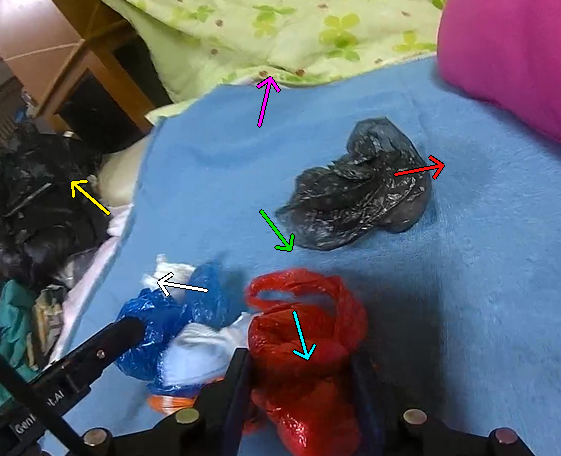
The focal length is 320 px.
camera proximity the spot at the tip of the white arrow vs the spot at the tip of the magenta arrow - the spot at the tip of the white arrow
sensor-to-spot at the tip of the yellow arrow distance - 27.2 inches
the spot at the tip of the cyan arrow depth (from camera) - 4.1 inches
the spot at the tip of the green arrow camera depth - 10.2 inches
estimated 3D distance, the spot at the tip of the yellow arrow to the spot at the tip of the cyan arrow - 32.5 inches
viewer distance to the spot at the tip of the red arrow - 8.9 inches
